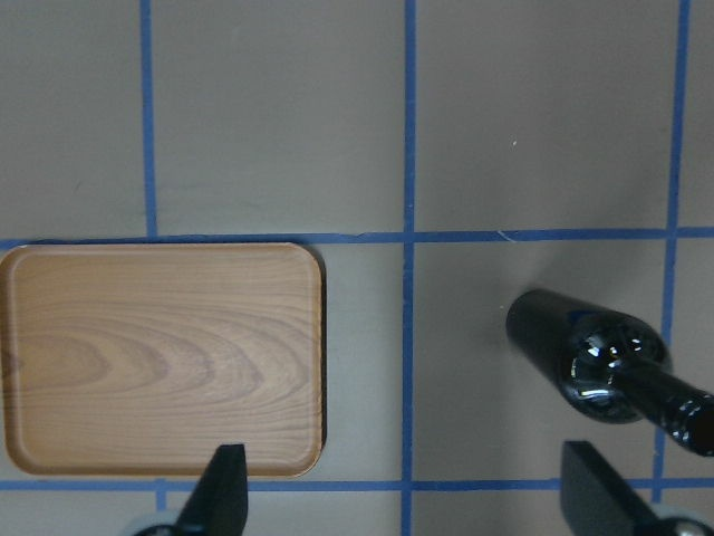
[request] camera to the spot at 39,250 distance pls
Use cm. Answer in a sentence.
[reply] The spot at 39,250 lies at roughly 44.8 cm from the camera.
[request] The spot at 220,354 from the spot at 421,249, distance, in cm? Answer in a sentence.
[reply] The 3D distance between the spot at 220,354 and the spot at 421,249 comes to 20.0 cm.
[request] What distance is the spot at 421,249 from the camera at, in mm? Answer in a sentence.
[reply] The camera is separated from the spot at 421,249 by 457 mm.
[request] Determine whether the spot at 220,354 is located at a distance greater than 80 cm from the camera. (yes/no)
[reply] no
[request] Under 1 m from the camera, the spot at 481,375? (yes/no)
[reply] yes
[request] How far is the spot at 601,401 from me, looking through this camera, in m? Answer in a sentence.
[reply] From where the picture was taken, the spot at 601,401 is about 0.322 m away.
